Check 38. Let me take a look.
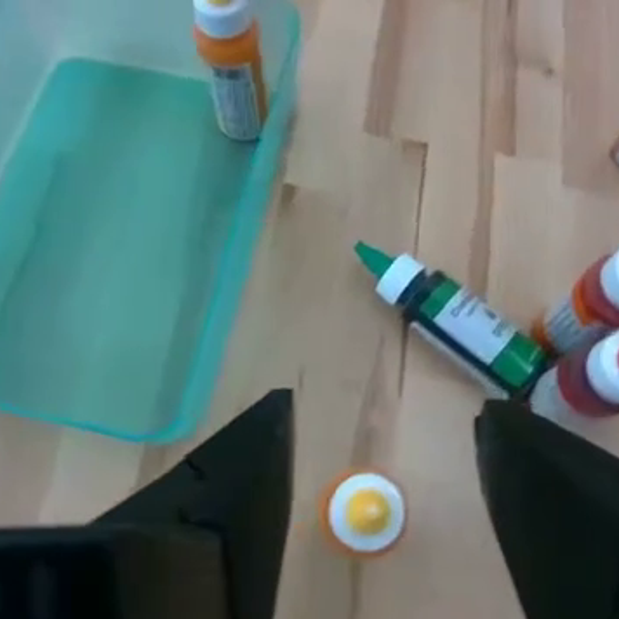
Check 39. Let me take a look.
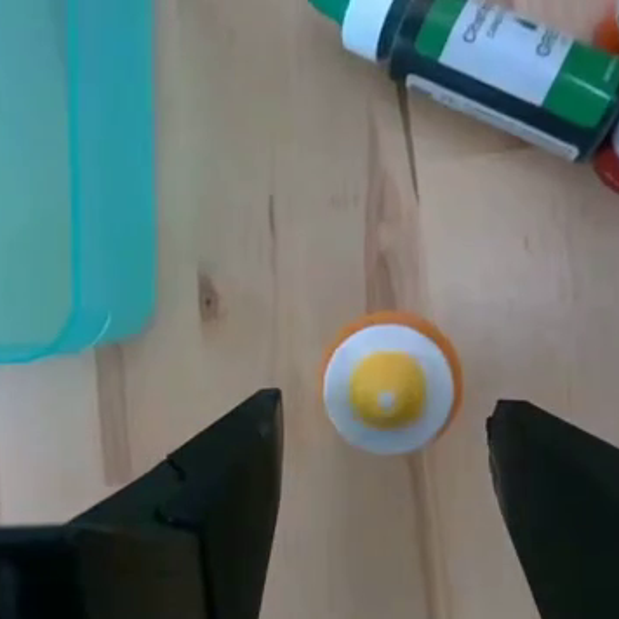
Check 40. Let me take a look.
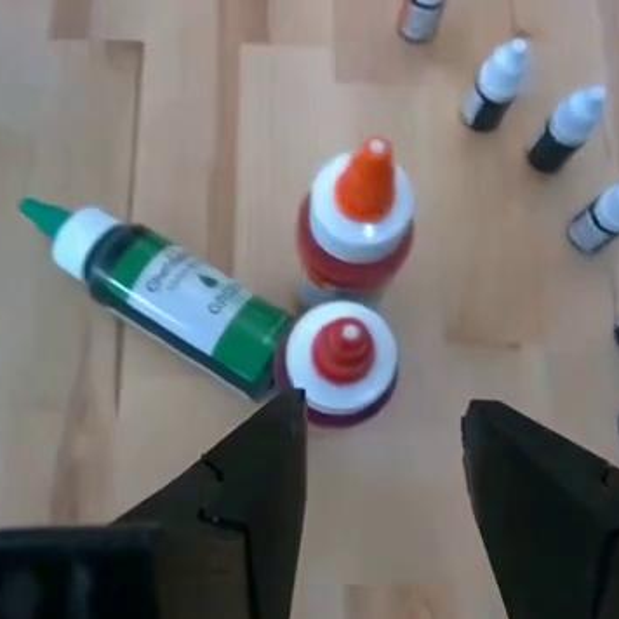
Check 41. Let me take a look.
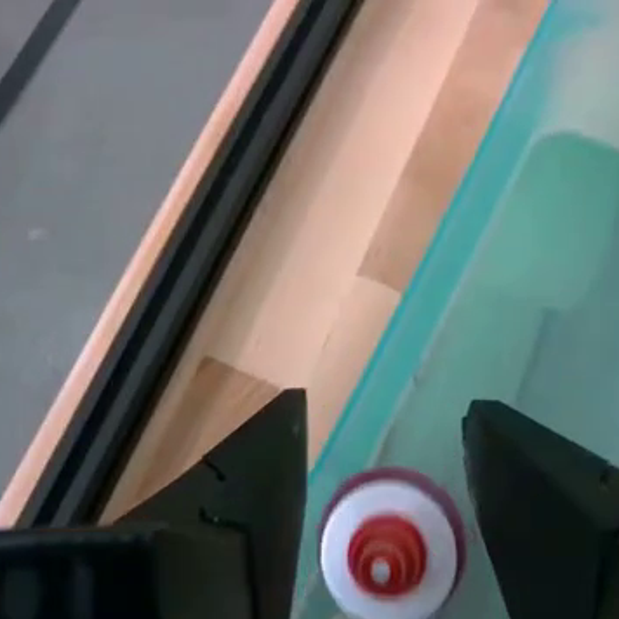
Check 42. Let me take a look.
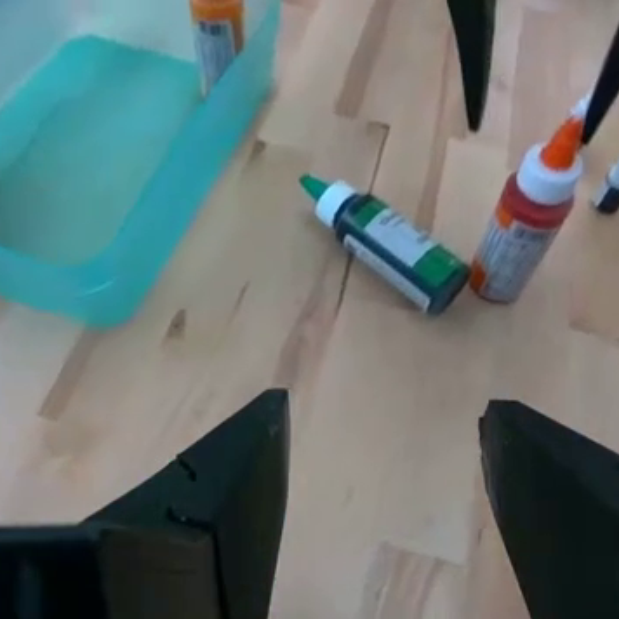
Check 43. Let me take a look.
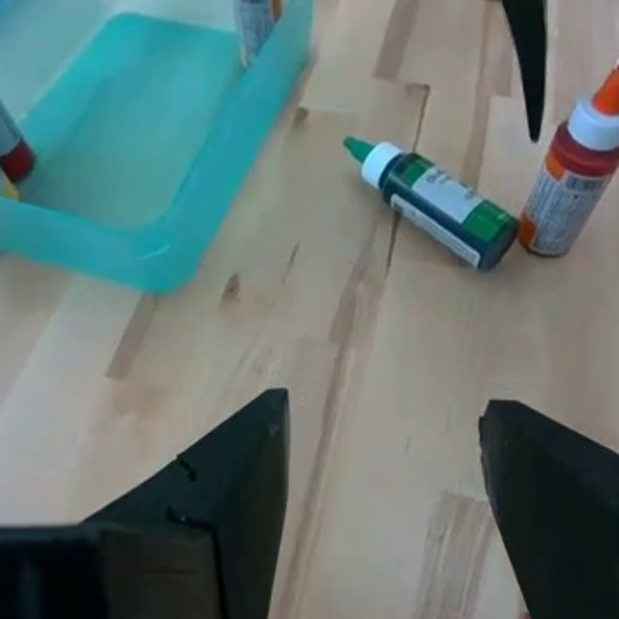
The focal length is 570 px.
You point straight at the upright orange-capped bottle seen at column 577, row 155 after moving 10 cm to the right and 4 cm up.
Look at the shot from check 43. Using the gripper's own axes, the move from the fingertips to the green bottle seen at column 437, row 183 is 4 cm to the right, 2 cm up and 22 cm forward.
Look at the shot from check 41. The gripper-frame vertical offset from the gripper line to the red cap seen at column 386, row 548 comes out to 2 cm down.
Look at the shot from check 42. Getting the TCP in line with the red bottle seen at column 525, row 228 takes 8 cm to the right and 0 cm up.
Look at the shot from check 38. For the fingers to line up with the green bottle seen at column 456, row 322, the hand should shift 5 cm to the right.
